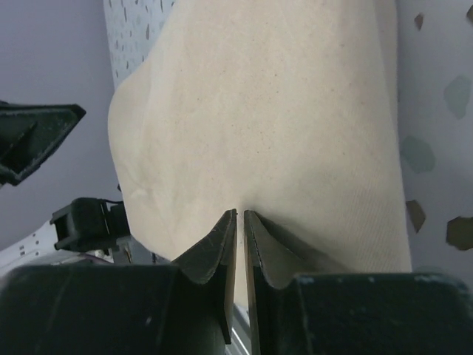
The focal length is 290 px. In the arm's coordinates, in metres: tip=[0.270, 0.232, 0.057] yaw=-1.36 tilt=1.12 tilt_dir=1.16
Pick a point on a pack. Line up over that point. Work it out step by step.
Pack: pixel (266, 111)
Spot straight below the gripper: (244, 215)
Error right in the image ≈ 0.007 m
Error up in the image ≈ 0.053 m
Image right, in the arm's axes = (cos(yaw), sin(yaw)) = (cos(-1.36), sin(-1.36)) = (0.209, -0.978)
Image up, in the arm's axes = (-sin(yaw), cos(yaw)) = (0.978, 0.209)
Move = error right * image right + error up * image up = 0.007 * (0.209, -0.978) + 0.053 * (0.978, 0.209) = (0.053, 0.004) m
New position = tip + move = (0.270, 0.232) + (0.053, 0.004) = (0.323, 0.236) m
Length of the move = sqrt(0.053^2 + 0.004^2) = 0.053 m
Lined up before moving (within 0.02 m)? 0.053 >= 0.02, so no
